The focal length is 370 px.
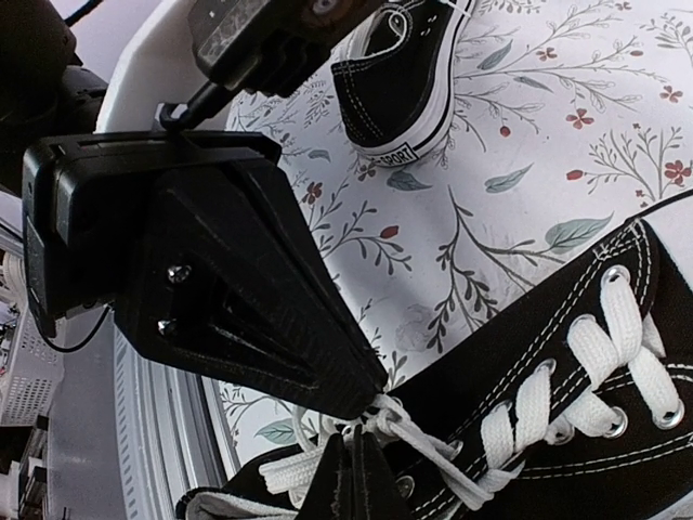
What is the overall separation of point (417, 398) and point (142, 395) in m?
0.286

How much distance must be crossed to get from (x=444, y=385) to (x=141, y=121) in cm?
12.6

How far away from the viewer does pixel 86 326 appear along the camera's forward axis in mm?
502

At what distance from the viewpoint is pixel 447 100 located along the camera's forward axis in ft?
0.658

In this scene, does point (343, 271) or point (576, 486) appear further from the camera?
point (343, 271)

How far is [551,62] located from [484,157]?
82mm

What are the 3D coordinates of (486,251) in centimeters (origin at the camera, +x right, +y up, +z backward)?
(6.2, 0.3, -15.8)

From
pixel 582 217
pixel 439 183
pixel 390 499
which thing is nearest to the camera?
pixel 390 499

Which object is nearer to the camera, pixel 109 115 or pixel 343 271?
pixel 109 115

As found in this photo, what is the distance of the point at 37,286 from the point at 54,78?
0.082 metres

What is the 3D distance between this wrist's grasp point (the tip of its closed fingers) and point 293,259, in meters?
0.055

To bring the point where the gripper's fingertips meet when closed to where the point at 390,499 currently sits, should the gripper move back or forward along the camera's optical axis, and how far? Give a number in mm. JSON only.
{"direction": "back", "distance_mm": 32}

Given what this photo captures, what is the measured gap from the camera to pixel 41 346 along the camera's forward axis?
1.637 ft

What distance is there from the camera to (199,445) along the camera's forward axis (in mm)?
217

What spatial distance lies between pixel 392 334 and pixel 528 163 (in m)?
0.107

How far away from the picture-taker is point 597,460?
0.076 metres

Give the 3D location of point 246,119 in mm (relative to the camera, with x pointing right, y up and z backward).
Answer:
(-123, 166, -412)

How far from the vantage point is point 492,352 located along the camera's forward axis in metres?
0.109

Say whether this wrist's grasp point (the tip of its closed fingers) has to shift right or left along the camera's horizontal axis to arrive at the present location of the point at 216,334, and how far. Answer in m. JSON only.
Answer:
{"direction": "left", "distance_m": 0.044}

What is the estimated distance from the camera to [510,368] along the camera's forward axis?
0.101 metres

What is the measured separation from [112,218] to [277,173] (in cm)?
5.5

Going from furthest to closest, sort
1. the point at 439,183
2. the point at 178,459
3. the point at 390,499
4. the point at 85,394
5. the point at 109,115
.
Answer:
the point at 85,394 > the point at 178,459 > the point at 439,183 > the point at 109,115 > the point at 390,499

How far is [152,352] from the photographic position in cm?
10.6

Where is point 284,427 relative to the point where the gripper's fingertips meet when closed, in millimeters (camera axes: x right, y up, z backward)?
(-36, -39, -90)

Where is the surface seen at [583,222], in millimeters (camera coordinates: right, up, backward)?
(99, 15, -134)

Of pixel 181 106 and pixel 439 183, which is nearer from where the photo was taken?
pixel 181 106

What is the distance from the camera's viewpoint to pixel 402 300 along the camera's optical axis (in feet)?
0.573
